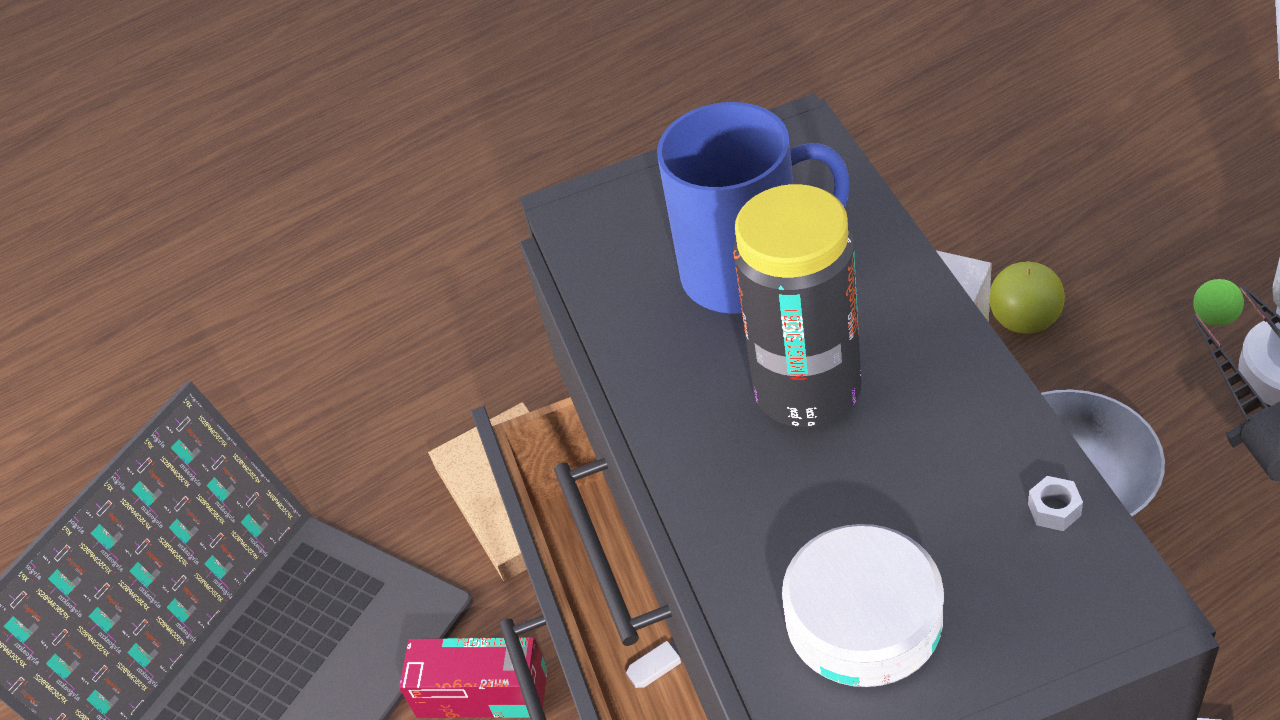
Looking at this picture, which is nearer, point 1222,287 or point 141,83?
point 1222,287

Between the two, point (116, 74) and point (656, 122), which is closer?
point (656, 122)

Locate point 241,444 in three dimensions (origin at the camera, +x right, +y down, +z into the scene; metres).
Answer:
(-0.401, 0.085, 1.435)

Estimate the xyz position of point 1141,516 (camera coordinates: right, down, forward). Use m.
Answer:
(0.478, 0.149, 1.357)

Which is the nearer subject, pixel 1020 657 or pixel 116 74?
pixel 1020 657

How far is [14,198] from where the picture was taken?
1.945 meters

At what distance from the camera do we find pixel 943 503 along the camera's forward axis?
82.4cm

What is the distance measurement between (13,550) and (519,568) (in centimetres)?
57.2

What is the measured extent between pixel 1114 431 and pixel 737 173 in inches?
24.71

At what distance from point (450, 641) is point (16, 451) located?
65.0 cm

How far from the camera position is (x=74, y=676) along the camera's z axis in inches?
51.88

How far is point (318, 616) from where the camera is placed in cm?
141.1

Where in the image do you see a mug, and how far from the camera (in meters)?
[722, 161], 0.949 meters

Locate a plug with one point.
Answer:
(653, 664)

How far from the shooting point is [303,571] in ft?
4.750

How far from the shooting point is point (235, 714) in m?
1.351

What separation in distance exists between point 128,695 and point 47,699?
78mm

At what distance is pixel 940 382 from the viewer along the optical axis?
88.2 centimetres

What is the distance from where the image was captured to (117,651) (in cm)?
134.7
